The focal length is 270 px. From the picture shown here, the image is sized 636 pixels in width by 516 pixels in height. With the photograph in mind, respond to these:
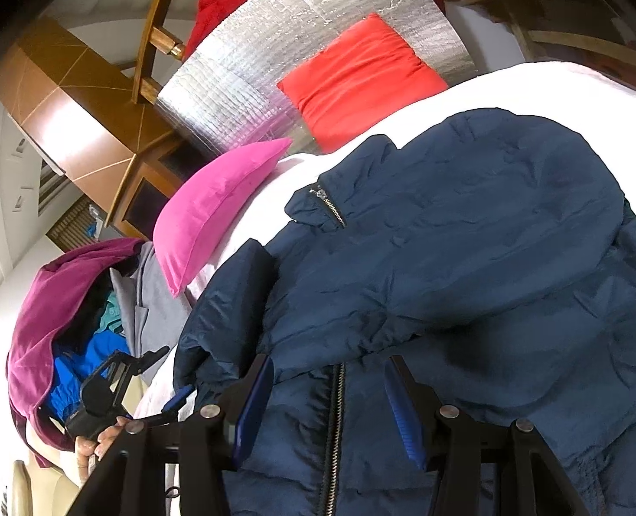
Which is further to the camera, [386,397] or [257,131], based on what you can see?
[257,131]

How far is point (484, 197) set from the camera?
17.2 cm

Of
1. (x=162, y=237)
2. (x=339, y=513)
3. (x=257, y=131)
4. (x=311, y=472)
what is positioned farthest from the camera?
(x=257, y=131)

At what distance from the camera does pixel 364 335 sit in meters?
0.170

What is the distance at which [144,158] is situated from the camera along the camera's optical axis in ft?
2.480

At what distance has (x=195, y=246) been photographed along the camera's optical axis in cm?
50.1

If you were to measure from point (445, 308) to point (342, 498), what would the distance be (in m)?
0.129

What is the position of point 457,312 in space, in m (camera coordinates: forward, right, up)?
(0.136, 0.080, -0.029)

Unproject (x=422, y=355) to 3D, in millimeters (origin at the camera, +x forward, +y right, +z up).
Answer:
(138, 60, -55)

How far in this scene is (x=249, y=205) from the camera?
56.1 centimetres

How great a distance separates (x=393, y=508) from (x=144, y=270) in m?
0.845

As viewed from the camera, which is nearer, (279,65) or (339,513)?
(339,513)

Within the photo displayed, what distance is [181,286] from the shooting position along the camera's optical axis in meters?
0.498

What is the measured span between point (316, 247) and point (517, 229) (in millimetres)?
218

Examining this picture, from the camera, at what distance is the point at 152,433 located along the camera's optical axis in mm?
60

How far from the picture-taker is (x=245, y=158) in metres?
0.506

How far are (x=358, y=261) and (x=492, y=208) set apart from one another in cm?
11.6

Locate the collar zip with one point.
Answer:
[333,208]

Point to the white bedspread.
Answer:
(582,85)

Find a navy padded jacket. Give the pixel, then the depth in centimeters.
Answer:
[517,375], 9.1 centimeters
